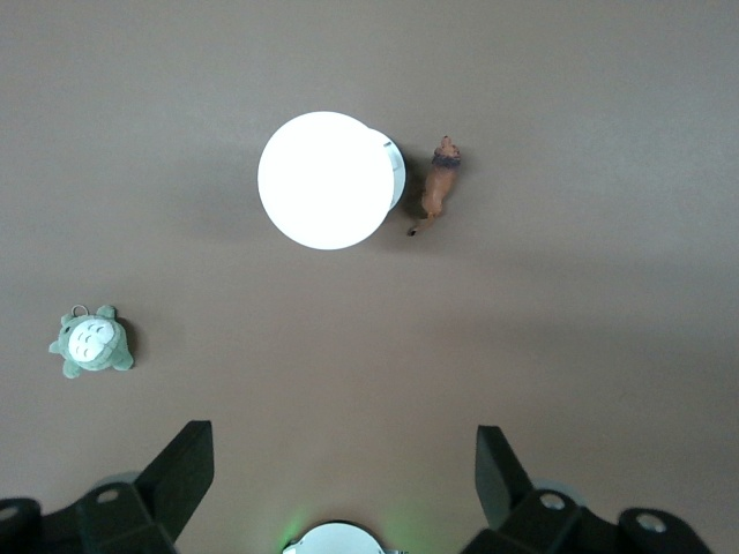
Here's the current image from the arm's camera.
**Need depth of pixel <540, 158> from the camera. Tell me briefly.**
Maybe 57.4 centimeters.

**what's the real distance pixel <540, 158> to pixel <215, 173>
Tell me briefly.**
I'd say 43.2 centimeters.

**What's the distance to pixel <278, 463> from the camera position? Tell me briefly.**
About 69.1 centimeters from the camera.

